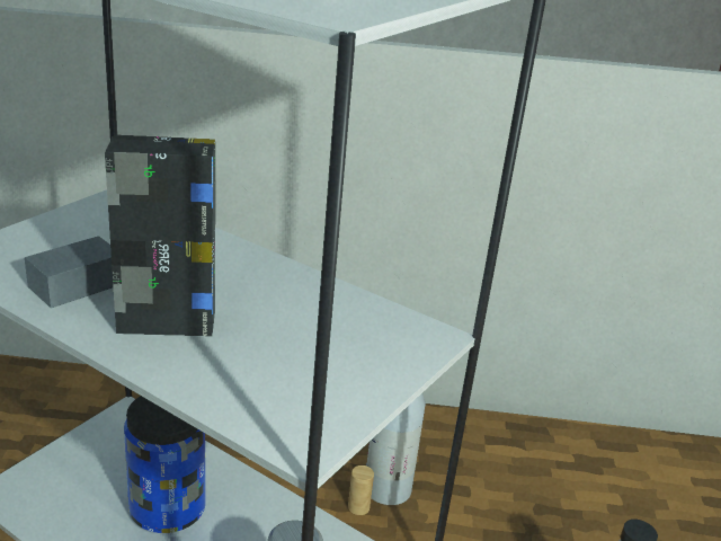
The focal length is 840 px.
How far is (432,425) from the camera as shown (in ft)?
3.875

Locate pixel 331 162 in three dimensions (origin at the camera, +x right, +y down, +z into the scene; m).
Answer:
(-0.016, -0.061, 0.472)

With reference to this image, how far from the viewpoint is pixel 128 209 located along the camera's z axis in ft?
2.225

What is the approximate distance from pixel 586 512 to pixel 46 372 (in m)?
0.767

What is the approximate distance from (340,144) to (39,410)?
0.830 meters

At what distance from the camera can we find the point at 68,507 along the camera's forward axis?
97.1cm

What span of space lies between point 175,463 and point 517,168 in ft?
2.299

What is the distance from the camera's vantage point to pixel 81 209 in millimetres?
946

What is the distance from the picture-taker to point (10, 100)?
4.253 ft

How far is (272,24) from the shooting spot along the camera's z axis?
1.529 ft

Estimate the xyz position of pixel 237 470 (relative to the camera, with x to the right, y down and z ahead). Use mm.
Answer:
(-156, 252, 1053)

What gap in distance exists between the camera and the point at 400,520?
3.341 ft

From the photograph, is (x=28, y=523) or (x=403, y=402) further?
(x=28, y=523)

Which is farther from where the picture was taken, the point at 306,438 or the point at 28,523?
the point at 28,523

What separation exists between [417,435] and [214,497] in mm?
257

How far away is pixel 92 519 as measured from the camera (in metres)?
0.960
